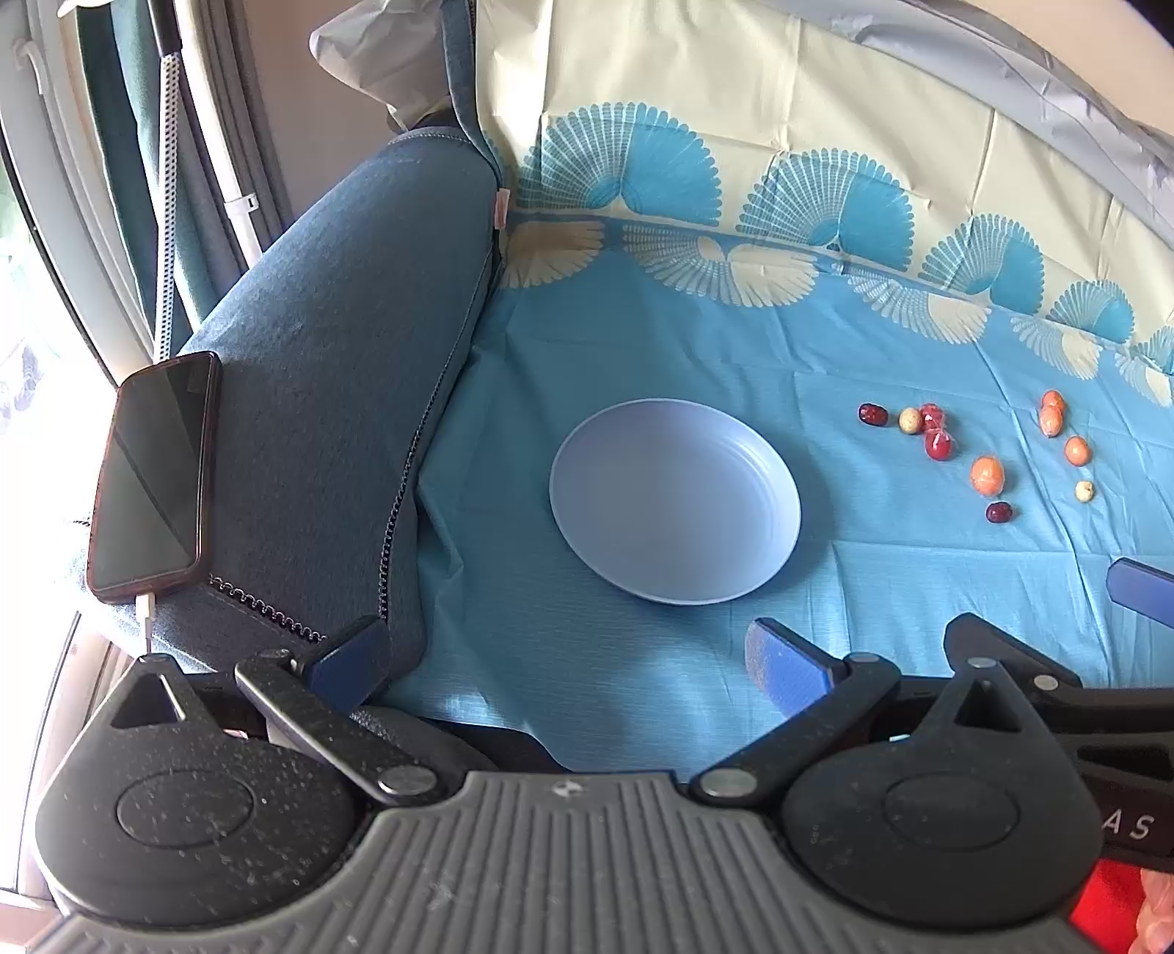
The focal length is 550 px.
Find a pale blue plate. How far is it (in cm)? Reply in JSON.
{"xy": [670, 498], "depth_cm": 43.3}
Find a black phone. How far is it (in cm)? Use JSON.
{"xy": [148, 528], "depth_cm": 21.3}
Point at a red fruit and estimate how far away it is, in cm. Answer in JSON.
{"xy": [874, 415], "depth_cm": 49.0}
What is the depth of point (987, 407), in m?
0.518
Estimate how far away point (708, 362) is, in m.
0.548
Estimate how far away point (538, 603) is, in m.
0.376
